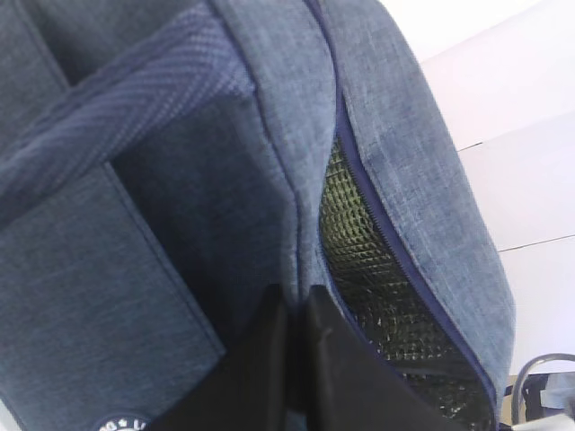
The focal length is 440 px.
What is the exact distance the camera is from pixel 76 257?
0.110 m

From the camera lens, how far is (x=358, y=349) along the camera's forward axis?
0.085 metres

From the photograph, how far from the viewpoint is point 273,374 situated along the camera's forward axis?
0.077 m

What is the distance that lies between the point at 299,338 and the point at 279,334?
10 millimetres

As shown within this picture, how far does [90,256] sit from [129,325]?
0.020 metres

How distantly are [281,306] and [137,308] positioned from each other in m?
0.037

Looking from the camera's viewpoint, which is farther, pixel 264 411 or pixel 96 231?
pixel 96 231

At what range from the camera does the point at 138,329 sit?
112 mm

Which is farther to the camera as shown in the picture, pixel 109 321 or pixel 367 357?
pixel 109 321

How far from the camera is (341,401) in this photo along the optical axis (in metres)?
0.068

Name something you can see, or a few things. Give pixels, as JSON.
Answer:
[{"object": "quilted foil liner", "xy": [377, 296]}]

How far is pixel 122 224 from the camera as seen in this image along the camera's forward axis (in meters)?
0.107

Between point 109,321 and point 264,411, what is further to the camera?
point 109,321

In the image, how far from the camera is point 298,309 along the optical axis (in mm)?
102

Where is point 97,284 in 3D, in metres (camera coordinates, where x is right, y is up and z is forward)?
(-0.047, -0.021, 0.111)

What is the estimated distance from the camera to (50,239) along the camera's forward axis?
4.30 inches

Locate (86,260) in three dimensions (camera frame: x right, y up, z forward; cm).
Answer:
(-5.0, -1.5, 11.0)
